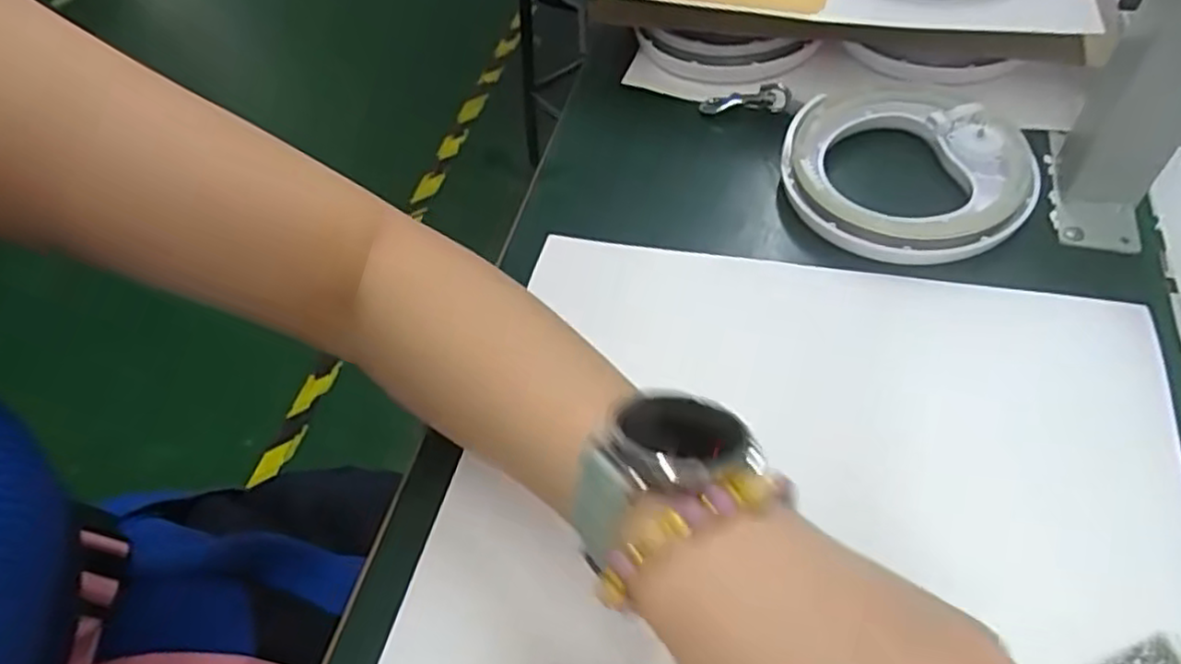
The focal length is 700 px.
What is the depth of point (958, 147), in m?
0.37
